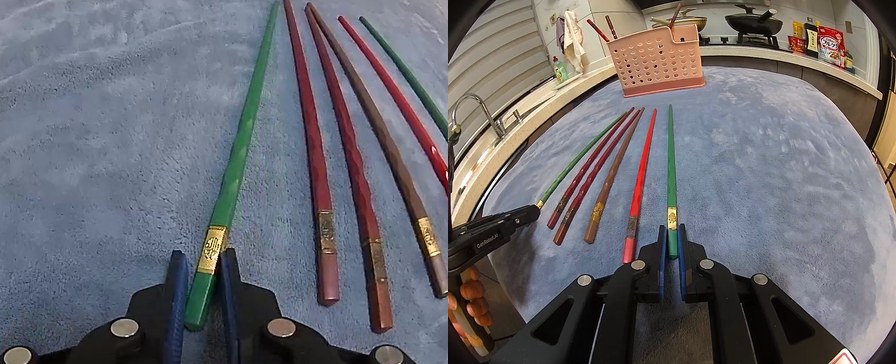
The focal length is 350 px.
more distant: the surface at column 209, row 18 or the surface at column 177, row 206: surface at column 209, row 18
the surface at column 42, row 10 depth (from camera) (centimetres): 20.4
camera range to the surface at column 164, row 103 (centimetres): 16.9
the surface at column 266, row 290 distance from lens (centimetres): 10.0
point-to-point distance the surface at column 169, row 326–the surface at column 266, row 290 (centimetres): 3.1
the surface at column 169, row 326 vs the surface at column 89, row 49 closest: surface at column 169, row 326
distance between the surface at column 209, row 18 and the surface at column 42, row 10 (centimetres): 12.0
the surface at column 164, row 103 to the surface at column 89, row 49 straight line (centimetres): 6.4
